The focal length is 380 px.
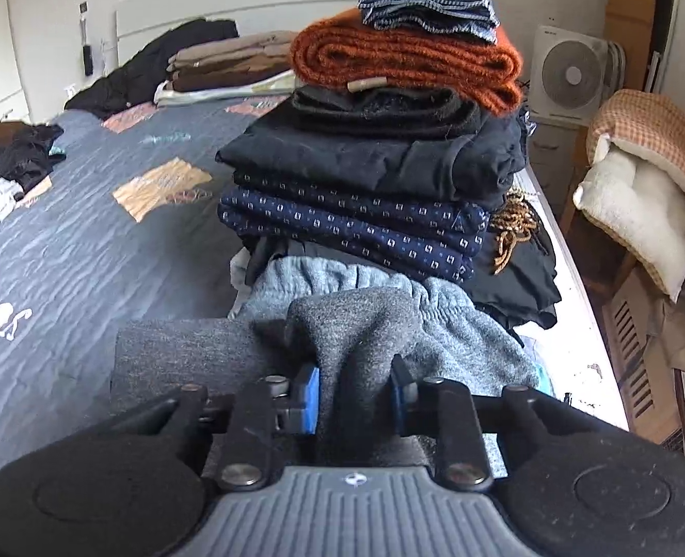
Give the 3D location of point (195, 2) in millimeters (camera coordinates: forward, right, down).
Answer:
(1277, -658, -1203)

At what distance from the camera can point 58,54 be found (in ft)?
5.086

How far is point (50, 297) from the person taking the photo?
439 millimetres

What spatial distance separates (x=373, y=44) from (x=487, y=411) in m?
0.300

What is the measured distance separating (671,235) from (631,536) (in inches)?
34.62

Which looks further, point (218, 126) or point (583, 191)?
point (218, 126)

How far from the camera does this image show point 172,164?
0.747 meters

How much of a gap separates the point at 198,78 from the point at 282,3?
52.1 cm

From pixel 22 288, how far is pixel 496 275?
0.664 meters

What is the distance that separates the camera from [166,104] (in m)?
1.135

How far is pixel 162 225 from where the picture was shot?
554 millimetres

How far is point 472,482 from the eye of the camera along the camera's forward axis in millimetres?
56

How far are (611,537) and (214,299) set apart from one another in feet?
1.380

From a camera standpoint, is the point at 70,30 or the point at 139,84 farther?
the point at 70,30

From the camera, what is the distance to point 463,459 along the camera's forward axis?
6.2 centimetres

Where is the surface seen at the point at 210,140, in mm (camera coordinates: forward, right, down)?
(840, -317, -328)

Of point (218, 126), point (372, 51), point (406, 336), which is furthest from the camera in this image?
point (218, 126)

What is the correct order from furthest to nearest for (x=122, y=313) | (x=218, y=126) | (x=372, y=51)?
(x=218, y=126) > (x=122, y=313) > (x=372, y=51)

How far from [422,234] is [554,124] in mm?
1222

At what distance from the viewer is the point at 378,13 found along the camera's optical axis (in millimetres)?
258

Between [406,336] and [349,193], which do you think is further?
[349,193]

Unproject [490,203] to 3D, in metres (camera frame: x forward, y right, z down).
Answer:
(0.278, 0.114, -0.057)

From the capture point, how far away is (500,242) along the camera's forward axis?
0.330 meters
